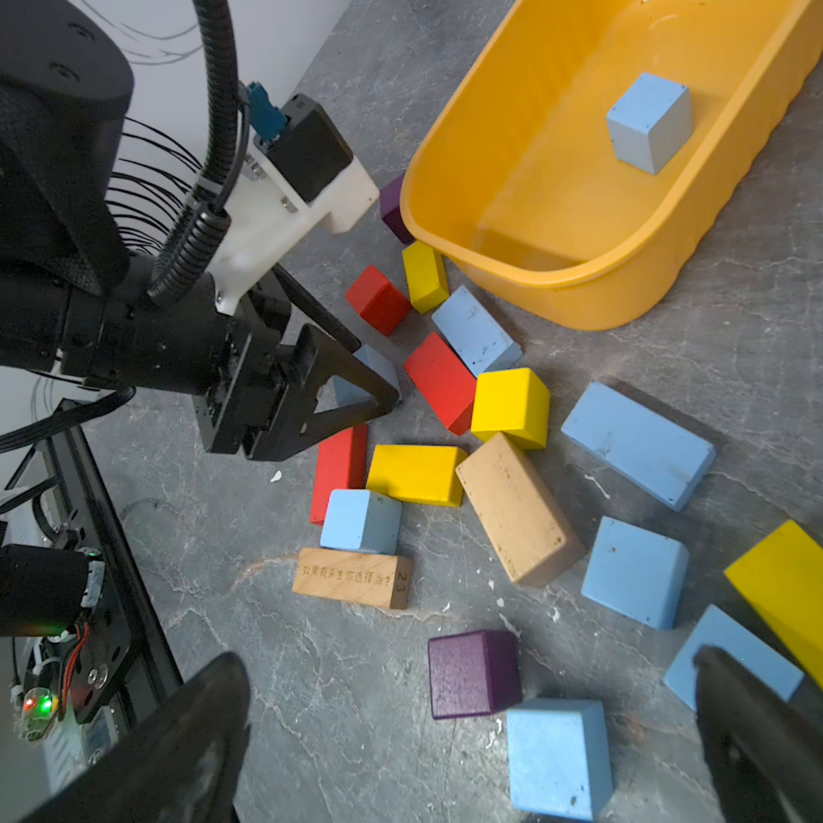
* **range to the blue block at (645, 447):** 0.198 m
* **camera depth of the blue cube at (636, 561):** 0.171 m
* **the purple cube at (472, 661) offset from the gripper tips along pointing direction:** 0.063 m
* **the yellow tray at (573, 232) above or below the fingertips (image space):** above
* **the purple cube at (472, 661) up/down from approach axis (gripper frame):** down 0.083 m
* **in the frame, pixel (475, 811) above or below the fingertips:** below
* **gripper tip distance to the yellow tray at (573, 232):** 0.240 m
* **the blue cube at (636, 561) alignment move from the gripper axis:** right 0.061 m / down 0.036 m
